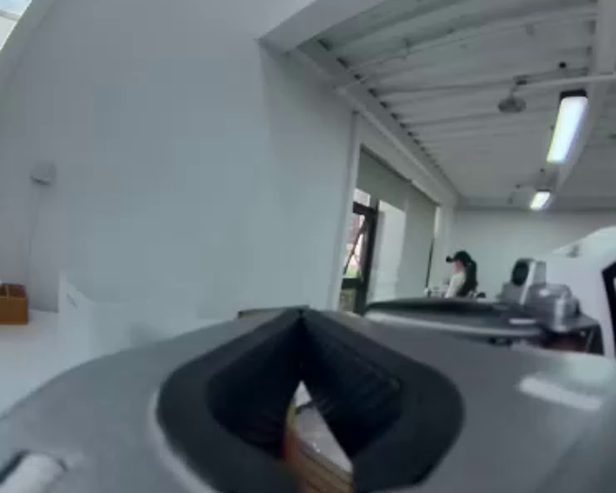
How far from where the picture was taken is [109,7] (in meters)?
0.600

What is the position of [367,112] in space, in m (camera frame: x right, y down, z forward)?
(0.561, -1.197, 2.032)

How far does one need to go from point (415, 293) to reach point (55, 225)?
15.859 feet

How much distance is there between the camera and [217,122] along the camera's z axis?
1.172 meters

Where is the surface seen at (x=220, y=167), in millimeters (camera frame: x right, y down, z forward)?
(-472, -416, 1245)

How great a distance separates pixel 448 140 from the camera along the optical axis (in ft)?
8.632

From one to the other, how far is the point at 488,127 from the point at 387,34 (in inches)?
64.38

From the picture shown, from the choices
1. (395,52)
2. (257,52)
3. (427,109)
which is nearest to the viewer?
(257,52)

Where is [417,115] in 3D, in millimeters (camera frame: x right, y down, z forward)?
(1162, -1304, 2256)

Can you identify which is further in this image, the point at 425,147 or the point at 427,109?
the point at 425,147

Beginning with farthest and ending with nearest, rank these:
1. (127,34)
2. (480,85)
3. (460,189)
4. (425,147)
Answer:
(460,189)
(425,147)
(480,85)
(127,34)

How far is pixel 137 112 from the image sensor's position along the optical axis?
87.0cm

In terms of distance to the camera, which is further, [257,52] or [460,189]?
[460,189]

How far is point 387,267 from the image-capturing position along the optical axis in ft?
11.460

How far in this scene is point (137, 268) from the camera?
1.029 metres

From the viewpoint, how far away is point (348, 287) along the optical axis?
2.932 m

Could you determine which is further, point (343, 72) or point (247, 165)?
point (343, 72)

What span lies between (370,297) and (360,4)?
306.0cm

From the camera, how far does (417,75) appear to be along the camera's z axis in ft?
5.418

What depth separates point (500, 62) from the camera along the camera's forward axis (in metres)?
1.258

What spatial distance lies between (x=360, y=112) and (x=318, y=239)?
1.232 metres

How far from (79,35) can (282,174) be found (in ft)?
4.433

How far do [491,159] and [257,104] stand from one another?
320.8cm
